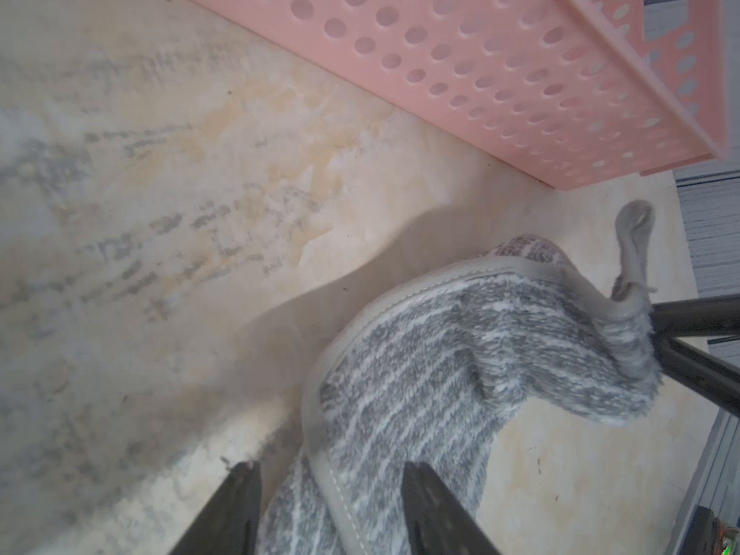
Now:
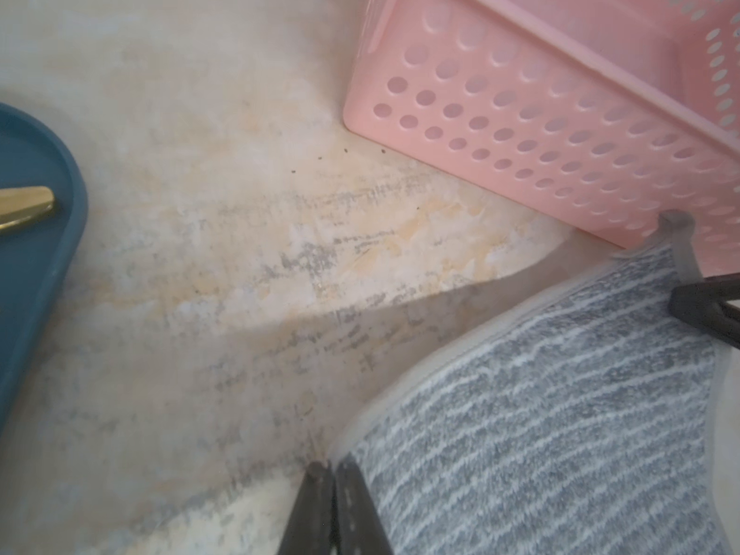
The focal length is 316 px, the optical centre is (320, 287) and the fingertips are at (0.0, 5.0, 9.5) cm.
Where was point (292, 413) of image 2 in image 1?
[31, 395]
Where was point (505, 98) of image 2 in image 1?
out of view
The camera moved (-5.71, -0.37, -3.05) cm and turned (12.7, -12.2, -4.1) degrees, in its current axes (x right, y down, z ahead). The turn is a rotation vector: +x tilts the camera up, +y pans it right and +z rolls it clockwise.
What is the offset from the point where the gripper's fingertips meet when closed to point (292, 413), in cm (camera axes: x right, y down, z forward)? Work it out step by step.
In image 1: (31, 395)
Lens distortion: small
Without the rotation = (31, 395) rotated by (-12.7, 12.2, 4.1) degrees = (109, 438)
Parallax in x = 109 - 292 = -183 px
Pixels from centre = 109 - 320 = -211 px
Depth = (focal length * move right - pixels from centre * move ahead) / parallax = (316 * (-5.71) - (-211) * (-3.05)) / (-183) = (-1804.36 - 643.55) / (-183) = -2447.91 / (-183) = 13.4 cm
Right of the camera ≈ -1.2 cm
Down from the camera ≈ 5.0 cm
From the fingertips = (right, down, depth) - fingertips = (-1.2, 5.0, 13.4) - (0.0, 5.0, 9.5) = (-1.2, 0.0, 3.9) cm
Between the fingers? no
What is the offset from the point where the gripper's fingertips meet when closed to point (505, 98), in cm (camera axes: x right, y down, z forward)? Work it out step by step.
In image 1: out of view, so can't triangulate
Depth by eye ≈ 13.2 cm
Right of the camera ≈ 7.8 cm
Down from the camera ≈ -7.4 cm
From the fingertips = (right, down, depth) - fingertips = (7.8, -7.4, 13.2) - (0.0, 5.0, 9.5) = (7.8, -12.4, 3.7) cm
Between the fingers? no
